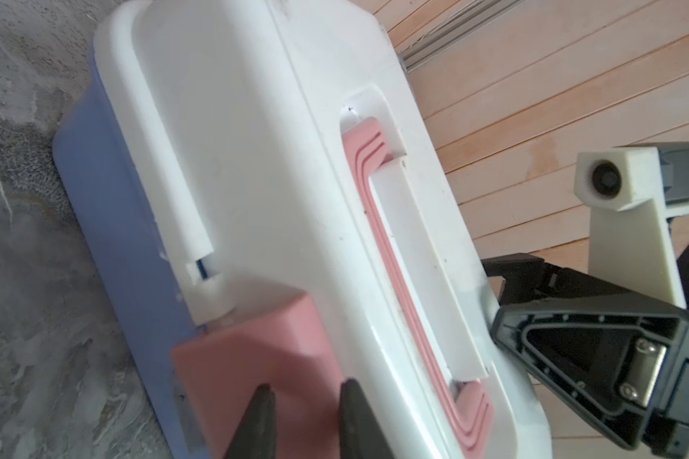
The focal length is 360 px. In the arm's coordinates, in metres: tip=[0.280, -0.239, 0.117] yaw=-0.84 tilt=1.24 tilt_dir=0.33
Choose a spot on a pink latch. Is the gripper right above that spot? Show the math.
Pink latch: pixel (248, 360)
Spot straight below the gripper: (304, 404)
Error right in the image ~ -0.011 m
Error up in the image ~ 0.010 m
Image right, in the arm's axes = (cos(yaw), sin(yaw)) = (cos(-0.84), sin(-0.84)) = (0.667, -0.745)
Image up, in the arm's axes = (-sin(yaw), cos(yaw)) = (0.745, 0.667)
Move = error right * image right + error up * image up = -0.011 * (0.667, -0.745) + 0.010 * (0.745, 0.667) = (0.000, 0.015) m
Goal = tip + move = (0.280, -0.239) + (0.000, 0.015) = (0.280, -0.224) m
Distance to move = sqrt(0.000**2 + 0.015**2) = 0.015 m
Lined up (within 0.02 m)? 0.015 < 0.02, so yes
